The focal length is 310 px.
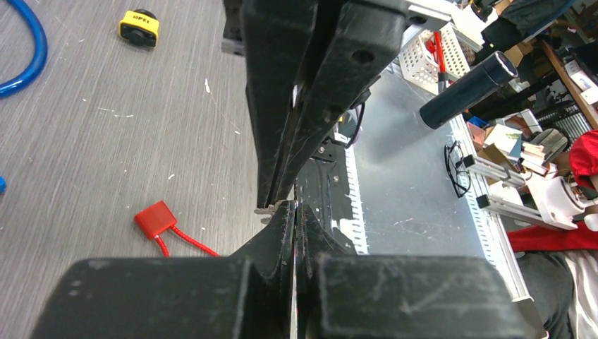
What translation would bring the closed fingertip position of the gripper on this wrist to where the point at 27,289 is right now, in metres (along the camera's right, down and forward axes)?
(-0.237, 0.087, 0.117)

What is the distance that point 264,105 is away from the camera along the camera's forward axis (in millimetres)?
126

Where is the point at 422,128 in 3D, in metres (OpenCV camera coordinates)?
(0.306, -0.105, 0.755)

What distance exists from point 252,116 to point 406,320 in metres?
0.116

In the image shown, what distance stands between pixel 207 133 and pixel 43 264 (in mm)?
234

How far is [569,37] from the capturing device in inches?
139.21

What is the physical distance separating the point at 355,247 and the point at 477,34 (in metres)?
1.232

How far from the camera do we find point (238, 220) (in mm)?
400

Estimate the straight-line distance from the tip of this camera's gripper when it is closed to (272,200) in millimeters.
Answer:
22

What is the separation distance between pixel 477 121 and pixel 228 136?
117.15 inches

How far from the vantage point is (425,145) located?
723 mm

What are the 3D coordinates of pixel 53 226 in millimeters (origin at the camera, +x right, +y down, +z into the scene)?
(-241, 55, 297)

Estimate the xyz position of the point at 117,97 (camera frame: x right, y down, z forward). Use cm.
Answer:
(-23.4, -9.3, 38.9)

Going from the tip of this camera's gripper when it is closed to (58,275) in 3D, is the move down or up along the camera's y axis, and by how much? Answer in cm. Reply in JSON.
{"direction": "down", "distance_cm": 8.0}

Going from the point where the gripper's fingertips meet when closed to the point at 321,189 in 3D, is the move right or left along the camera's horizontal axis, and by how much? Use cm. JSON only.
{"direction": "right", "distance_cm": 3.9}

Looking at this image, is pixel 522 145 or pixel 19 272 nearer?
pixel 19 272

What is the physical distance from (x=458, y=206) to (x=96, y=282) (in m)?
0.751

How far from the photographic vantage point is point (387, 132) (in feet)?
2.195

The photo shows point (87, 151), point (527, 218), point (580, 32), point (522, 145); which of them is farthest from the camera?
point (580, 32)

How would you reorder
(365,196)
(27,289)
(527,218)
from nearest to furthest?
(27,289) < (365,196) < (527,218)

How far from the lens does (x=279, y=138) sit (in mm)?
140

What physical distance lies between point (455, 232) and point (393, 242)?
0.194 m

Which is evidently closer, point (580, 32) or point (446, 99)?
point (446, 99)

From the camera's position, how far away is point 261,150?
14.5cm

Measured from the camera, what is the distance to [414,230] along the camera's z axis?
565mm

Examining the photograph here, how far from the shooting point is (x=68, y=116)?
0.349m

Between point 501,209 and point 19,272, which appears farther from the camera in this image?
point 501,209
